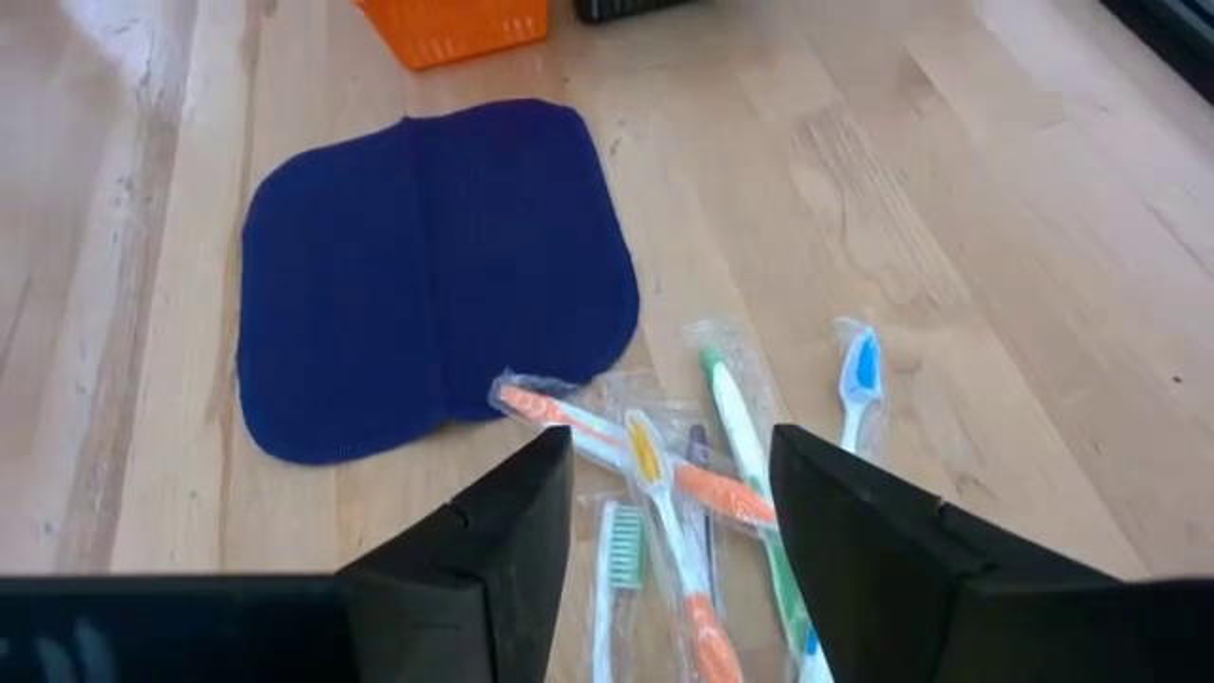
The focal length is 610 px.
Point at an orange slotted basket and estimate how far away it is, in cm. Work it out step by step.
Pixel: (437, 31)
Opposite edges: (382, 35), (545, 35)
Size in pixels = 545 − 382 = 163 px
True size ≈ 9.3 cm
Depth = focal length × true size / size in pixels = 610 × 9.3 / 163 = 34.8 cm
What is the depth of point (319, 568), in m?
0.234
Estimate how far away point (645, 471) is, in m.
0.238
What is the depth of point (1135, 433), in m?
0.226
